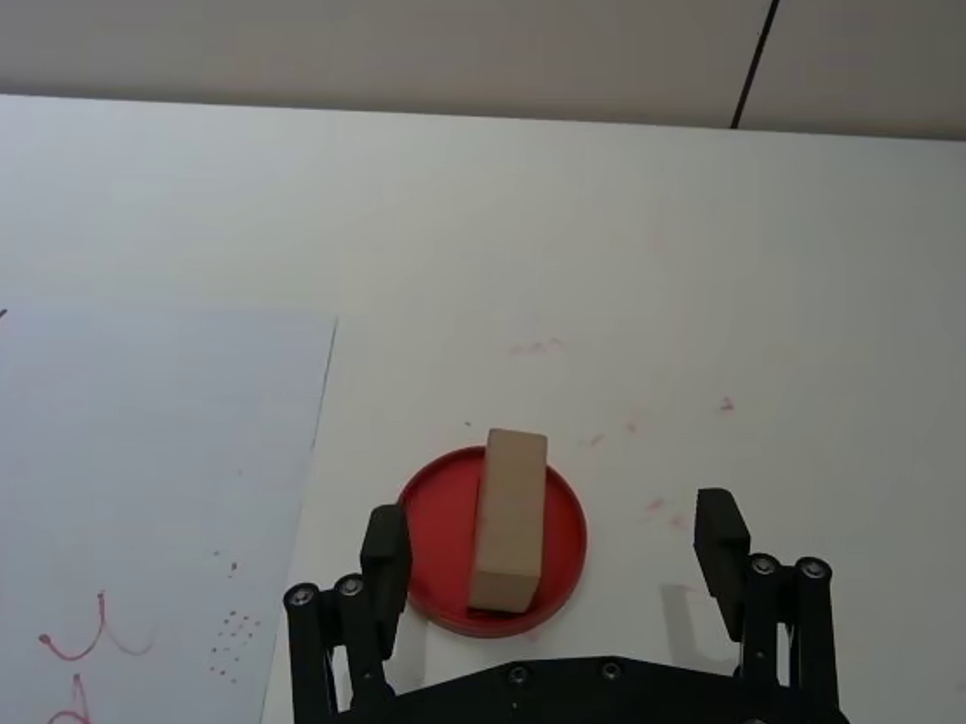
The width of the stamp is 0.8 inches.
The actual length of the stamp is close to 2.1 inches.
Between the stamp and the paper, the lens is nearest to the stamp.
